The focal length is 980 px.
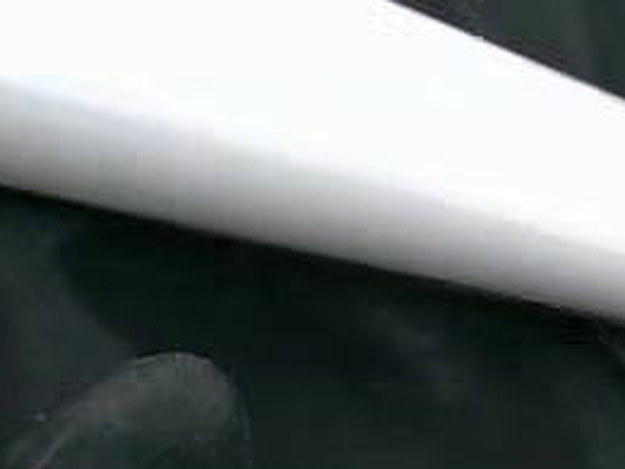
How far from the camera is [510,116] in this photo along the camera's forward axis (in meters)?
0.132

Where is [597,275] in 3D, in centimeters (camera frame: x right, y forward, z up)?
(4.2, 14.0, -0.6)

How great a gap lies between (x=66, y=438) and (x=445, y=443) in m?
0.067

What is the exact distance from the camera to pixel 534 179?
0.132 m

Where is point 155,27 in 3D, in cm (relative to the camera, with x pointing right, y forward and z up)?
(-1.7, 11.4, 2.3)

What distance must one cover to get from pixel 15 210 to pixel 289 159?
0.033 m

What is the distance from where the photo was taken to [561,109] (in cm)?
13.5

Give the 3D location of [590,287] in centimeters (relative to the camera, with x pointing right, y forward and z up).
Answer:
(4.1, 14.1, -0.8)

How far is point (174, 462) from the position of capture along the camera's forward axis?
0.084 metres

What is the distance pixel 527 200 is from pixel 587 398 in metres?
0.034

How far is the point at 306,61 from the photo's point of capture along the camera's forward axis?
121 mm

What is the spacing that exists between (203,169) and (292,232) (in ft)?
0.054

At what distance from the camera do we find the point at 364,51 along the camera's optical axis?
0.125 meters

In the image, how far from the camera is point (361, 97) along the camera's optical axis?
4.85 inches

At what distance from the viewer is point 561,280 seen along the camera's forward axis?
0.140 m

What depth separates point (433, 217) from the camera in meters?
0.131

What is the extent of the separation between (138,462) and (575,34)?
11.8cm
